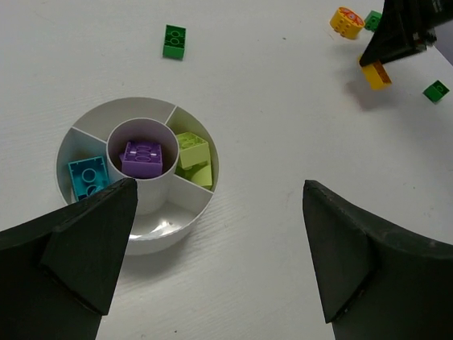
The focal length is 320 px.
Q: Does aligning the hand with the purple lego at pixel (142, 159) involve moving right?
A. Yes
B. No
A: B. No
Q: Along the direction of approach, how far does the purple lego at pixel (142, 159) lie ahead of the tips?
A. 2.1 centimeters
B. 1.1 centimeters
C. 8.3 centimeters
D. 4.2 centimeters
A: C. 8.3 centimeters
